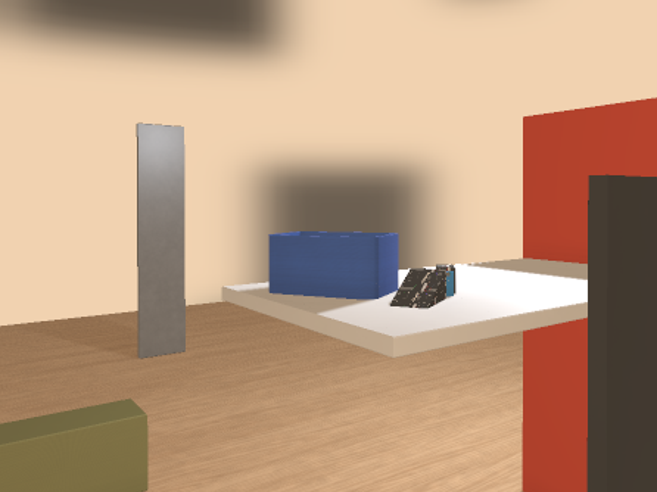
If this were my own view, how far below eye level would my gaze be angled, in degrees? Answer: 4 degrees
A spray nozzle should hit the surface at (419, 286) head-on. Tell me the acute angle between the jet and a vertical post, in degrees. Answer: 26 degrees
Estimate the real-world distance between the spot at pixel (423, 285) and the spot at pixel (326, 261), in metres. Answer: 0.20 meters
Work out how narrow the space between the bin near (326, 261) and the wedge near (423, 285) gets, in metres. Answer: 0.05 meters
